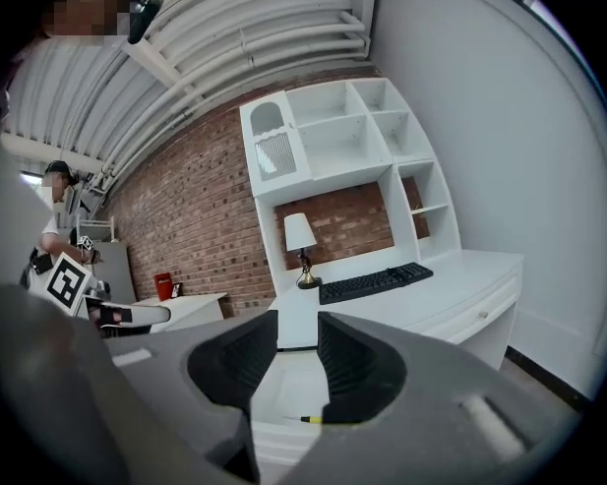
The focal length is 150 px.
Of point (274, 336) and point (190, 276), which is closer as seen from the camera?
point (274, 336)

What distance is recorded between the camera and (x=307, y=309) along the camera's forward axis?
1.630ft

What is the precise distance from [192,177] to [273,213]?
905mm

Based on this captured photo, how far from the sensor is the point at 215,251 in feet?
3.505

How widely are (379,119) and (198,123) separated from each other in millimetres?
1665

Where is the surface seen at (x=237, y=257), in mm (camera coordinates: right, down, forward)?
(-491, 112, 1047)

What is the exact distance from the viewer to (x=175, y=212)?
3.662 ft

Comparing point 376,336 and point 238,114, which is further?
point 238,114

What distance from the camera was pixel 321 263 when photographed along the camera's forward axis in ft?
3.189

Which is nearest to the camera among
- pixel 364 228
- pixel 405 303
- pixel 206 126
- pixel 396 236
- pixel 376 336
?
pixel 376 336

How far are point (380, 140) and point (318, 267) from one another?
78.3 cm

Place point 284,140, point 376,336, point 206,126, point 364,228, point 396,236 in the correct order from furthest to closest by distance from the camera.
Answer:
point 206,126 > point 364,228 > point 396,236 > point 284,140 > point 376,336

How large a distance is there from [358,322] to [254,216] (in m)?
1.041

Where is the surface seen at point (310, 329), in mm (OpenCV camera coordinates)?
(20, 233, 367)

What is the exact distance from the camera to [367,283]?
0.519m

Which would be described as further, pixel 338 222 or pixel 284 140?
pixel 338 222

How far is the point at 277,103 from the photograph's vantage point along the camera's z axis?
2.152ft

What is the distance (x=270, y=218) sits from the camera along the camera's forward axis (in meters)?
0.848

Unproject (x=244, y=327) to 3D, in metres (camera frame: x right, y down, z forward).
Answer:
(-0.032, 0.047, 0.072)

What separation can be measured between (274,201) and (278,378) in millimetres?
835

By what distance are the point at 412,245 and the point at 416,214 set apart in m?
0.345

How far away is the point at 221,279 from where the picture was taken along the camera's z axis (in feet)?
3.507

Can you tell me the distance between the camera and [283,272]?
86.8cm
